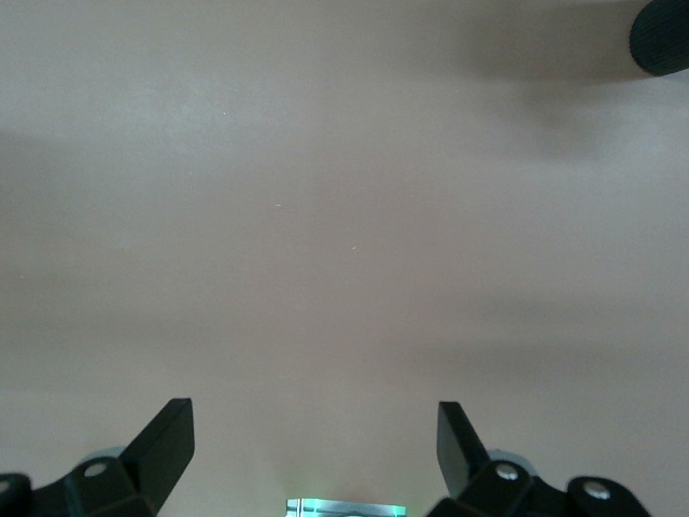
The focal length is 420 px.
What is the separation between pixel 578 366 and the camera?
624 millimetres

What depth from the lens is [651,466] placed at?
651 mm

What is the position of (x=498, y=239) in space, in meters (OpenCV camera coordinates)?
(0.217, -0.029, 0.594)

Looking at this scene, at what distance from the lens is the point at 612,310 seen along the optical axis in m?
0.607

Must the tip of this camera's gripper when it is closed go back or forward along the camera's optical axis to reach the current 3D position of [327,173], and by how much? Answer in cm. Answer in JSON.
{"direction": "forward", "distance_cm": 42.0}

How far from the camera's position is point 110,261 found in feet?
2.026

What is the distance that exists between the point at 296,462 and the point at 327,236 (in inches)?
14.66

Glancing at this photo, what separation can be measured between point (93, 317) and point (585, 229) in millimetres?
741

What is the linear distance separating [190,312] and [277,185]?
234mm

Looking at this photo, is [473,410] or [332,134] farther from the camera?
[473,410]

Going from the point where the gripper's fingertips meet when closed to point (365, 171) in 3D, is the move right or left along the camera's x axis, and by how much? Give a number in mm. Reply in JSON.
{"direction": "right", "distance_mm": 36}

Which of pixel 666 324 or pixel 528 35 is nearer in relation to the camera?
pixel 528 35

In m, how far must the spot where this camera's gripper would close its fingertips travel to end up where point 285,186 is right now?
0.462

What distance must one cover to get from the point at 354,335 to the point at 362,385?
8.1 centimetres

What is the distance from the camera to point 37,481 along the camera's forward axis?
692mm

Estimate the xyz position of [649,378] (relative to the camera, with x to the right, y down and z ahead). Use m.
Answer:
(0.458, 0.179, 0.624)

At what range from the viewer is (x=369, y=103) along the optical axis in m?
0.565

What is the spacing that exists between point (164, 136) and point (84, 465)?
550 mm

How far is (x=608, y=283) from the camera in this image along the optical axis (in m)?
0.600

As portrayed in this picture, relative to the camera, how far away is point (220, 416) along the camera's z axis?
2.163 ft

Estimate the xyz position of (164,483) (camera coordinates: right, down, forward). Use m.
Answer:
(-0.056, 0.069, 0.127)

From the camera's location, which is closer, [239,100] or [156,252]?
[239,100]

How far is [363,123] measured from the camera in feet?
1.869

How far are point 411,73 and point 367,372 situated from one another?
1.418ft

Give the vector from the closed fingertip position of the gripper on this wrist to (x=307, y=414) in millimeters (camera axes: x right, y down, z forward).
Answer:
(-52, 182, 490)
